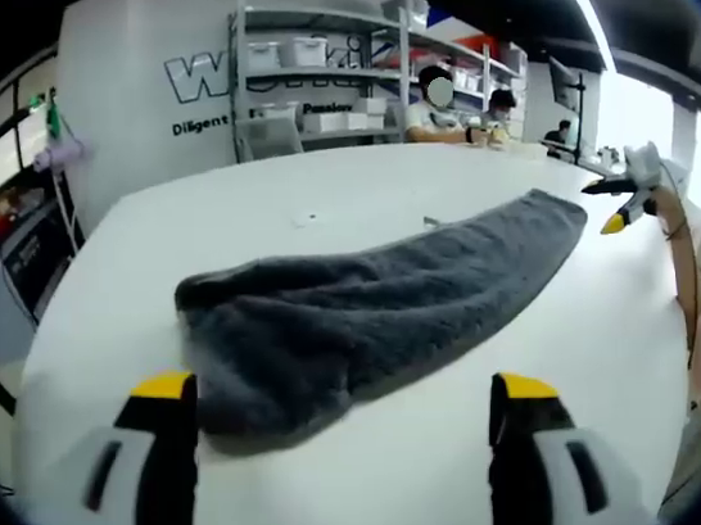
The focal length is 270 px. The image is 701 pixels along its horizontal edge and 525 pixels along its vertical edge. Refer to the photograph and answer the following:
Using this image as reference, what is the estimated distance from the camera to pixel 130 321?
0.223m

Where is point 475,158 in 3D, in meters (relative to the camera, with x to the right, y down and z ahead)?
(0.477, -0.395, 0.899)

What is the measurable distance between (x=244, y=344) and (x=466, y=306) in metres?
0.178

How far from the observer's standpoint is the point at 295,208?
46.3cm

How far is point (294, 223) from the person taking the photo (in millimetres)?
409

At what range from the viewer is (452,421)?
152mm

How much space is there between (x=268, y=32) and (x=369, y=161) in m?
2.201

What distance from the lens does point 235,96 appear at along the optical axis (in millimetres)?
1899

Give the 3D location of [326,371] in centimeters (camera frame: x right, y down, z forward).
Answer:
(-1.5, 6.8, 15.8)

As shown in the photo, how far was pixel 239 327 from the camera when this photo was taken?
196mm

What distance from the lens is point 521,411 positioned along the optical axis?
69 mm

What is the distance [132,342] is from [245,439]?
0.545ft

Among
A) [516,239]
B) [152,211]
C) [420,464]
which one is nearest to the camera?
[420,464]

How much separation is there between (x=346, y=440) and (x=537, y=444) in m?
0.125

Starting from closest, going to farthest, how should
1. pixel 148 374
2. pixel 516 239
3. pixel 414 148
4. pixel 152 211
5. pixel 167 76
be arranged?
pixel 148 374
pixel 516 239
pixel 152 211
pixel 414 148
pixel 167 76

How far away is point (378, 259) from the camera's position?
28.5 centimetres

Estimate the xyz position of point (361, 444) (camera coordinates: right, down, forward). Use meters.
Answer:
(0.006, 0.116, 0.144)

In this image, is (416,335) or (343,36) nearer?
(416,335)

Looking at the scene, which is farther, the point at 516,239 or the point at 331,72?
the point at 331,72

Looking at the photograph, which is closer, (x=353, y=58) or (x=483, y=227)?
(x=483, y=227)

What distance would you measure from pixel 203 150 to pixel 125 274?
2.176m

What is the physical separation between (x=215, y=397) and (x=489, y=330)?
219 mm

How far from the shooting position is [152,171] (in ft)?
5.752
